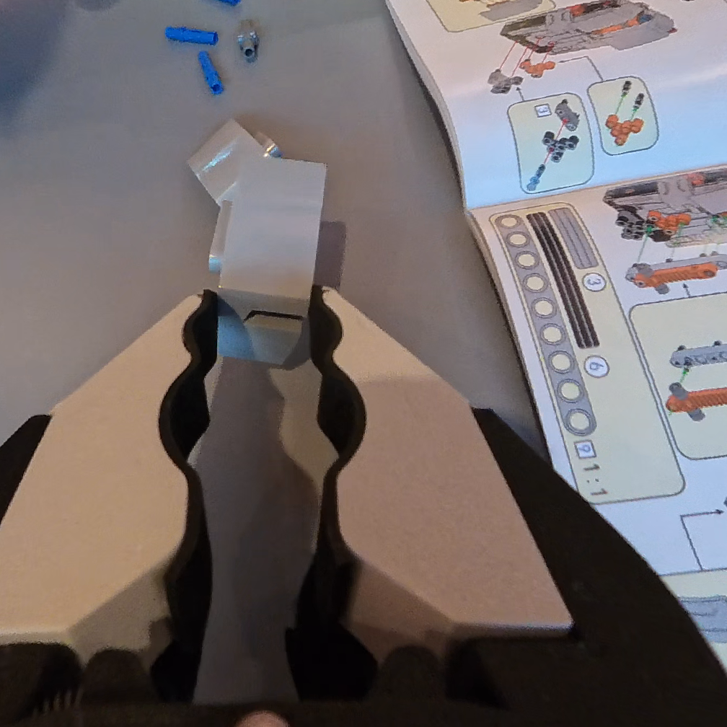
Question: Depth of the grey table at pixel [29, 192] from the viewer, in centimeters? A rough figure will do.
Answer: 21 centimeters.

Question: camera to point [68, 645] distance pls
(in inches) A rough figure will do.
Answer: 2 inches.

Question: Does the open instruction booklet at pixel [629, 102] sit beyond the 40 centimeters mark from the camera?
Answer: No.

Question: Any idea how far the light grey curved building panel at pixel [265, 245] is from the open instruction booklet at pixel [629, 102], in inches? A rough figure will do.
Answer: 5 inches.

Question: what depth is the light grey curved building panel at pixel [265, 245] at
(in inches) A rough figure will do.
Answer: 6 inches.

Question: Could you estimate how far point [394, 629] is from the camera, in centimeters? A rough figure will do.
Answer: 7 centimeters.

